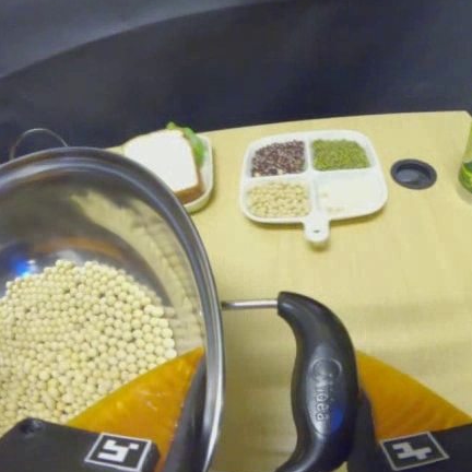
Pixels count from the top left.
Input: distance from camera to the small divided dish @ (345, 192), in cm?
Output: 37.2
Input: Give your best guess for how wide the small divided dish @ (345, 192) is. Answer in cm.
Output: 16.6
